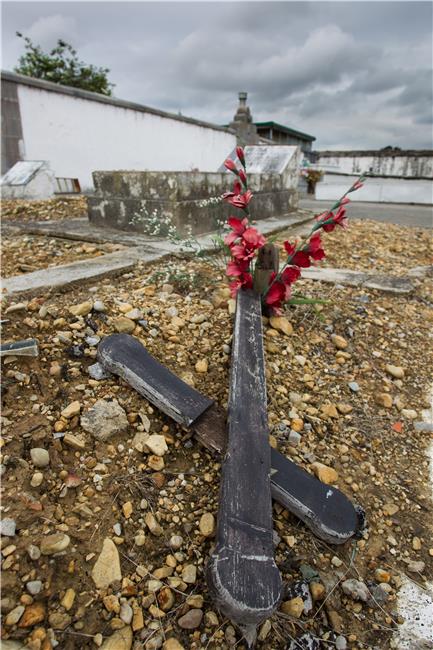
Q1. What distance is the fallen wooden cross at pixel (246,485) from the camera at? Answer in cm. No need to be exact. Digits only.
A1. 70

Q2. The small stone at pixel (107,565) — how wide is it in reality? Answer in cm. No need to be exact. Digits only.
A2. 4

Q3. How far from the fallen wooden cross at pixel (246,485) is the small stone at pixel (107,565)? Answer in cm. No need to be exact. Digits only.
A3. 23

